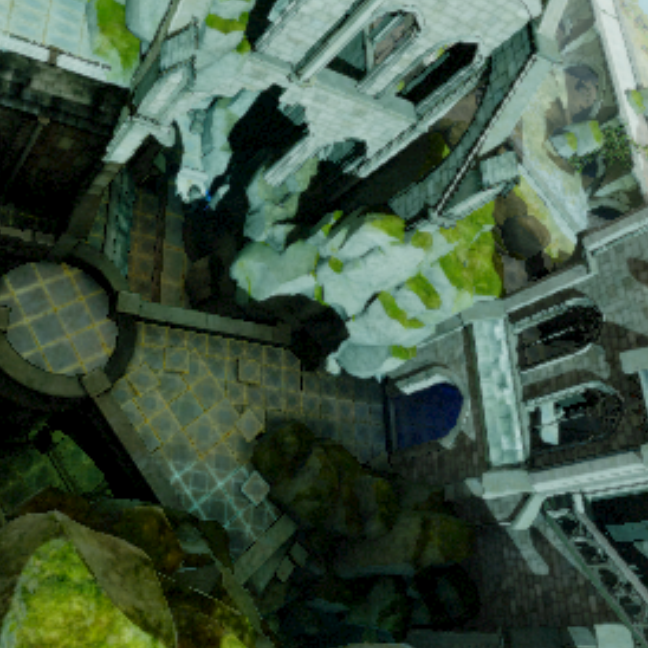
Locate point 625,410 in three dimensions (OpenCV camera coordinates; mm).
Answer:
(10185, 2737, 26574)

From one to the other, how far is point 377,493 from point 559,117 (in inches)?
1730

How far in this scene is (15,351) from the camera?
26.6m

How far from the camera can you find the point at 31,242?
27315 millimetres

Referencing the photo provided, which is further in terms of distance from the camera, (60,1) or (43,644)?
(60,1)

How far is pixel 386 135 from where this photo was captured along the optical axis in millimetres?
30865

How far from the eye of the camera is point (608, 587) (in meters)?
27.1

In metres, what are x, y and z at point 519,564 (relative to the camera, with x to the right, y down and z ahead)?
(7.35, 8.84, 30.36)

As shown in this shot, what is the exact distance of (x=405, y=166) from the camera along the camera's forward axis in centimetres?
3218

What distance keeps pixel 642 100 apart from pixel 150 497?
51567 mm

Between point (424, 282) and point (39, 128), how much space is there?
15.7 metres

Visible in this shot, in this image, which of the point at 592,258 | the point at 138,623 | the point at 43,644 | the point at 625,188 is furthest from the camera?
the point at 625,188

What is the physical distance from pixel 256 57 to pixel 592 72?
148 ft

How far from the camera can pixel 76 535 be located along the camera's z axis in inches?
408

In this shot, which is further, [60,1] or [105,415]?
[105,415]

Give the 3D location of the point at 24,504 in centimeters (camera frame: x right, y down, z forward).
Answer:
(-603, 353, 1563)

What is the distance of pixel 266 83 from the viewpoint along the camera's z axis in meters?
27.4

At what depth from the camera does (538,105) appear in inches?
2423

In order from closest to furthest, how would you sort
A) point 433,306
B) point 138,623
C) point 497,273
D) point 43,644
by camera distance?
point 43,644, point 138,623, point 433,306, point 497,273

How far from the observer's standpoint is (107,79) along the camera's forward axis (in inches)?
894

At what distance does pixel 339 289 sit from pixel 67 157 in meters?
12.2

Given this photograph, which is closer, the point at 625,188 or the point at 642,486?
the point at 642,486

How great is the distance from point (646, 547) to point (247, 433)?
1536 centimetres
